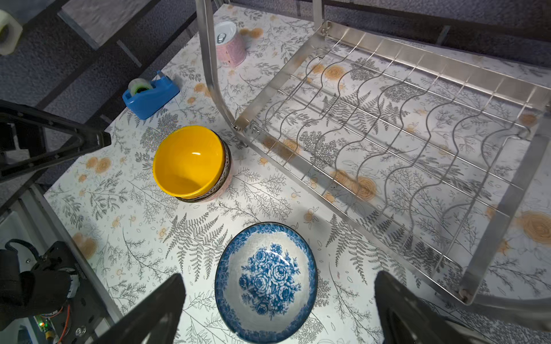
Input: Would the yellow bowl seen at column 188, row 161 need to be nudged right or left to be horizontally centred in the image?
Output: Right.
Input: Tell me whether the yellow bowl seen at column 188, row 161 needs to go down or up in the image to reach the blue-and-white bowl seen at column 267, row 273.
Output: Down.
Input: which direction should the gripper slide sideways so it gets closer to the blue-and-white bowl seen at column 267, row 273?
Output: Left.
